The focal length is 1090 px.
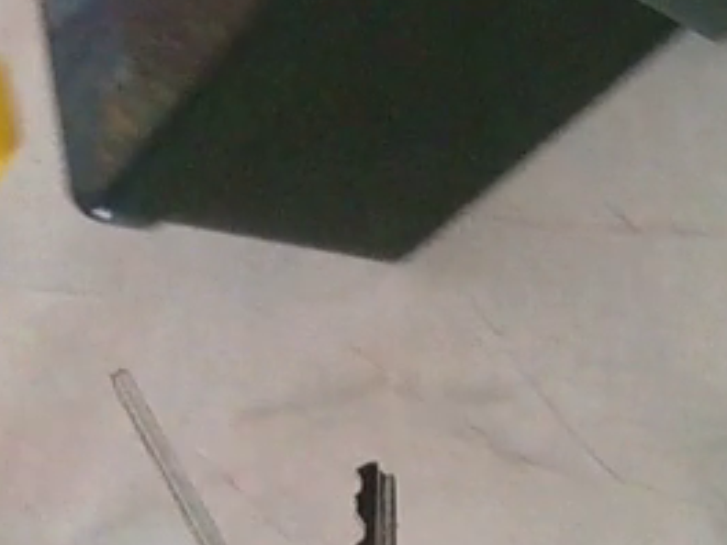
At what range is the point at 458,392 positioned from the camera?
0.832 feet

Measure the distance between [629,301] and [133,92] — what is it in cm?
10.7

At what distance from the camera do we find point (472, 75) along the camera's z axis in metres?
0.212

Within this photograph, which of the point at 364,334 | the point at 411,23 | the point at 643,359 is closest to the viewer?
the point at 411,23

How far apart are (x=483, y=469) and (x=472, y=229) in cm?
5.6

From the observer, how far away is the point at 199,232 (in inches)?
13.67

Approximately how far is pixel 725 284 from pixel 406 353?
8.6 centimetres

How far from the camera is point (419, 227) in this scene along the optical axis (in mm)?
258

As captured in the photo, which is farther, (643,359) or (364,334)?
(364,334)

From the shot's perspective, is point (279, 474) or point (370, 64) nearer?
point (370, 64)

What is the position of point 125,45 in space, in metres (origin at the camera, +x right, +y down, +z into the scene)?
(-0.048, -0.045, 0.215)

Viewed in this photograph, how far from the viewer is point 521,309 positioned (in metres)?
0.242

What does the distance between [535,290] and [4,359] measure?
288mm

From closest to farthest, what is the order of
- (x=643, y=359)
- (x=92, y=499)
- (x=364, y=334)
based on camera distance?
1. (x=643, y=359)
2. (x=364, y=334)
3. (x=92, y=499)

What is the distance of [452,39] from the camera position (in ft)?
0.659

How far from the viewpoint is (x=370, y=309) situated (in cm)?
28.0

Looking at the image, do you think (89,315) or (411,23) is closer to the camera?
(411,23)

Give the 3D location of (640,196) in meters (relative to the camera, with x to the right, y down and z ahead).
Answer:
(0.056, -0.015, 0.223)

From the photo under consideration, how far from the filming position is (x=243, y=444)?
31.4 centimetres

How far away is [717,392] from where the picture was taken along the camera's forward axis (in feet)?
0.670

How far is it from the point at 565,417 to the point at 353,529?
0.072 m

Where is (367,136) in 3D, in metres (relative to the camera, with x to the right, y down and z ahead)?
(0.001, -0.027, 0.219)

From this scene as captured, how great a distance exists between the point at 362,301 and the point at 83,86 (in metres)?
0.093
